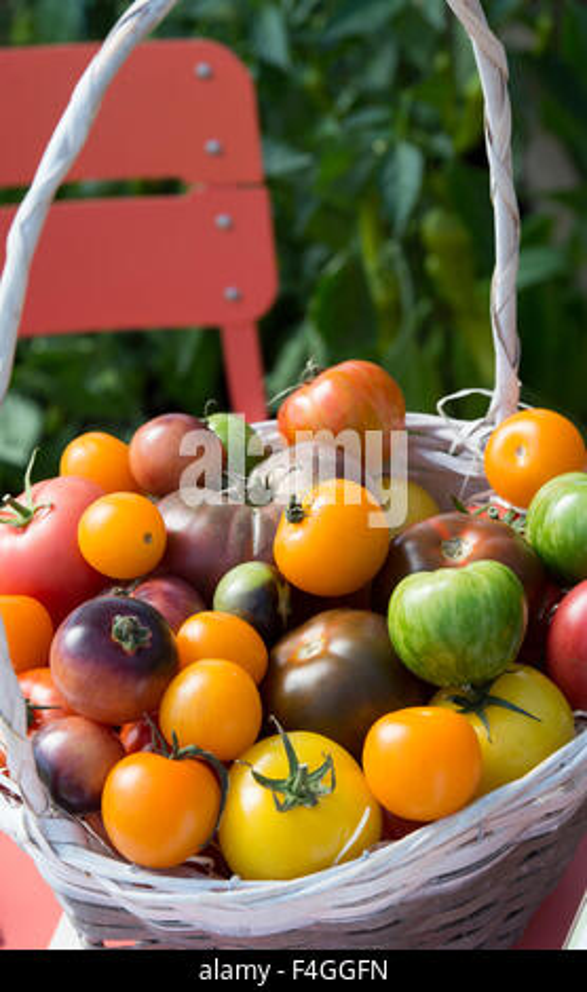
### Does the dark purple tomato at pixel (338, 678) measure less than 13 centimeters from side to side? Yes or no?
Yes.

### With the gripper opened to 8 centimeters, will the orange cherry tomato at pixel (159, 809) fit between the fingers? Yes or no?
Yes.

### What length does the tomato stem at pixel (193, 756) have?
About 4.4 centimeters.

### Determine the physical width of the green striped tomato at pixel (459, 623).
About 5.3 centimeters.

### Give me the range from the camera to the orange cherry tomato at pixel (159, 809).
About 61.8 centimeters.

### Grasp planning: width of the yellow cherry tomato at pixel (296, 809)?
About 5.8 centimeters.

### Depth of the large ribbed red tomato at pixel (345, 404) from the viewer?
About 80.8 centimeters.

